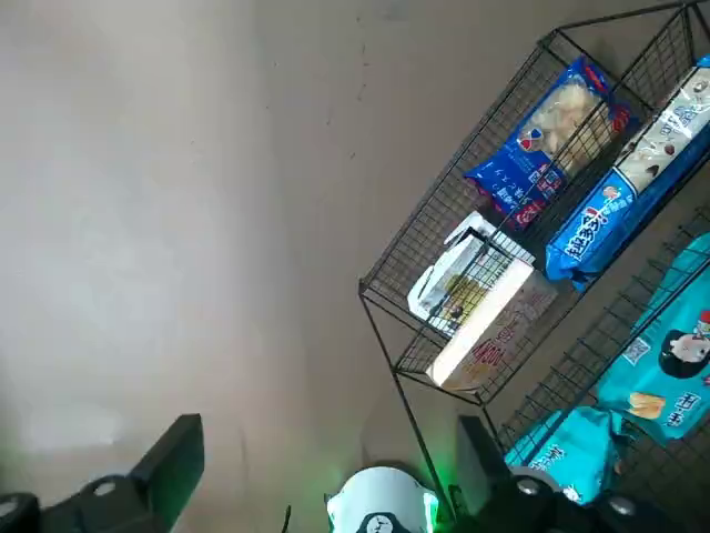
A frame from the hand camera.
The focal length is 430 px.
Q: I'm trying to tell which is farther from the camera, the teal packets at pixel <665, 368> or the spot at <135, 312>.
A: The spot at <135, 312>
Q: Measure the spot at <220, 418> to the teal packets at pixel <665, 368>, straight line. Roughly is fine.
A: 25 inches
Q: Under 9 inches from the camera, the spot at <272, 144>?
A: No
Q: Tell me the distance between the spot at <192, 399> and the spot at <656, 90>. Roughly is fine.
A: 32 inches
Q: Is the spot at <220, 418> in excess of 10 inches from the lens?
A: Yes
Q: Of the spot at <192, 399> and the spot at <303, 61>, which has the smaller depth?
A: The spot at <303, 61>
